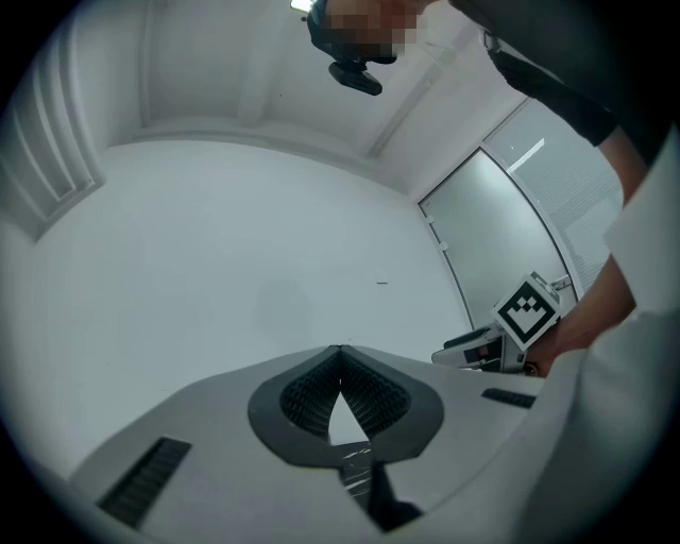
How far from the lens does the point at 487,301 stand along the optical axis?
42.10 inches

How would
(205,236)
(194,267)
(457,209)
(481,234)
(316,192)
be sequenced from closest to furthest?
(194,267) → (205,236) → (316,192) → (481,234) → (457,209)

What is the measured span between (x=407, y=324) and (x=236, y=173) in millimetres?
1342

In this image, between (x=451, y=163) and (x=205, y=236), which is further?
(x=451, y=163)

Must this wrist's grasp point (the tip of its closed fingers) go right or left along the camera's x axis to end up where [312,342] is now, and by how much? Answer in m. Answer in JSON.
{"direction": "left", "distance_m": 0.113}

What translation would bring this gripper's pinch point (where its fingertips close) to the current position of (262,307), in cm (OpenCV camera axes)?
(-30.4, 8.7, 47.5)

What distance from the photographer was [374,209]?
1200 mm

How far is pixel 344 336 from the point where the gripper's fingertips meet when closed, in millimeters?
627

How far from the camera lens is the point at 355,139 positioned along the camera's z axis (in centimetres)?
185.7

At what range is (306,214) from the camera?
0.868 m

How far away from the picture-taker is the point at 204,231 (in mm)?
571

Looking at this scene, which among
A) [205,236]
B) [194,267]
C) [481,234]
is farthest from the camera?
[481,234]

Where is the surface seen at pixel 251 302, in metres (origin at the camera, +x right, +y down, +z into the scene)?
(-0.338, 0.119, 0.571)

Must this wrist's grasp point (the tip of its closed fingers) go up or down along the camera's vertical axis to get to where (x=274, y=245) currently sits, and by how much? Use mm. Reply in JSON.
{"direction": "up", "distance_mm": 172}

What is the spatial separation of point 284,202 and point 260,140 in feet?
3.441

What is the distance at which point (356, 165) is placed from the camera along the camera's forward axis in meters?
1.805

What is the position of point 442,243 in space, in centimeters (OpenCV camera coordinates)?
(102.2, -27.4, 140.8)

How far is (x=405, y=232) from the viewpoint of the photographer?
4.197ft

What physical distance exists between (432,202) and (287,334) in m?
1.801

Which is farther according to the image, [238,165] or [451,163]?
[451,163]

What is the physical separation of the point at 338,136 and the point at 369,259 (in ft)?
6.352

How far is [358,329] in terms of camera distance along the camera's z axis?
733 mm

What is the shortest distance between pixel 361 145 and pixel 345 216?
1725mm

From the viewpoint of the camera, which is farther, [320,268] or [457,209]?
[457,209]

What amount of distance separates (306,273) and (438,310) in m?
1.004

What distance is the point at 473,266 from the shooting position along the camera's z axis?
1183mm

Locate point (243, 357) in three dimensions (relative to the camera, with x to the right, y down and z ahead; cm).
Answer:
(-33.7, 30.6, 48.1)
